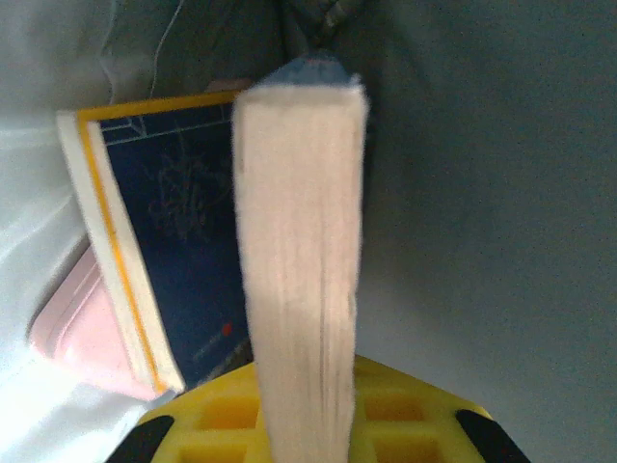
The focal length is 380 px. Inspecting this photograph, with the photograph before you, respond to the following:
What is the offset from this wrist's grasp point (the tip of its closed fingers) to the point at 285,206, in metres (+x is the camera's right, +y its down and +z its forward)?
(-0.004, -0.038, -0.047)

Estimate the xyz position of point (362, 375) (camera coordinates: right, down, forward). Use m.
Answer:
(0.011, 0.030, 0.077)

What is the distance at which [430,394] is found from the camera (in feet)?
0.226

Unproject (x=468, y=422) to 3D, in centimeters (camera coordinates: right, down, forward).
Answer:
(2.5, 3.0, 6.0)

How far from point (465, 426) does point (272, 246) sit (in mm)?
42

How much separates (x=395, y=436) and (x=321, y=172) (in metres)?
0.043

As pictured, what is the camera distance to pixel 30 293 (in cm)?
17.7

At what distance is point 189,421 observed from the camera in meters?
0.062

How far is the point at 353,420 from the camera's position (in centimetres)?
6.0

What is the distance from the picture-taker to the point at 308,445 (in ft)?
0.177

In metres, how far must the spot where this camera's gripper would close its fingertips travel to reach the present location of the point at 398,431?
0.037

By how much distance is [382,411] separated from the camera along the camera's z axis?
2.81 inches

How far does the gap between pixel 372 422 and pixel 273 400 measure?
0.019 meters

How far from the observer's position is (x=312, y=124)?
4.4cm

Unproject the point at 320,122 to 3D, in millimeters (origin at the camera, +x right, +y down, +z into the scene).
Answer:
(1, -12, 44)

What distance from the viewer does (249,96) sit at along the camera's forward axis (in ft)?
0.146

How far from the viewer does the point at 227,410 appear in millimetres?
68

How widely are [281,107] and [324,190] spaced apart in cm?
1.1
